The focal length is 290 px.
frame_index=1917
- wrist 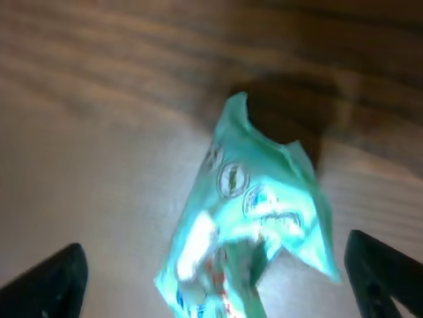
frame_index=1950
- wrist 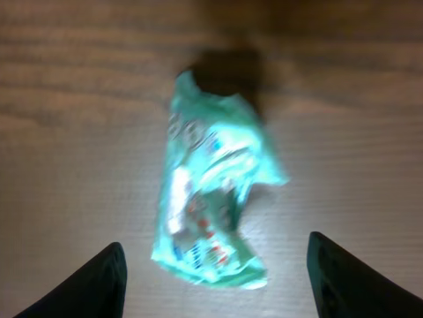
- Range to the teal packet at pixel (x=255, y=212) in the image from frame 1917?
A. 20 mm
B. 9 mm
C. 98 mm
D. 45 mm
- C. 98 mm
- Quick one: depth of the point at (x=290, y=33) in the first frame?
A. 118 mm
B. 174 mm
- A. 118 mm
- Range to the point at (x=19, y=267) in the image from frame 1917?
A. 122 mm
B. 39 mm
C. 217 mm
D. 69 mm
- C. 217 mm
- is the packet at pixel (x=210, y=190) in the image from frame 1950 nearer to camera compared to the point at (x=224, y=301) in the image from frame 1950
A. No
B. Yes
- B. Yes
